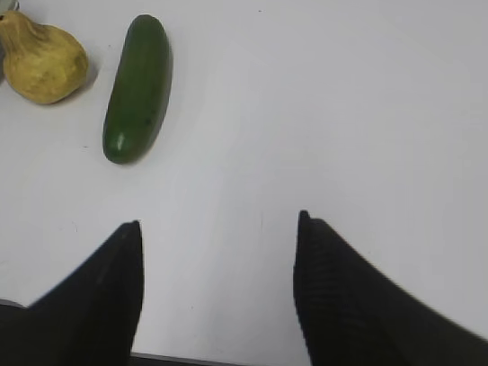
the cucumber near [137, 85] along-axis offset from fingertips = 29.5 cm
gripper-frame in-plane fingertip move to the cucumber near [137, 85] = 7.0 cm to the left, then 3.3 cm down
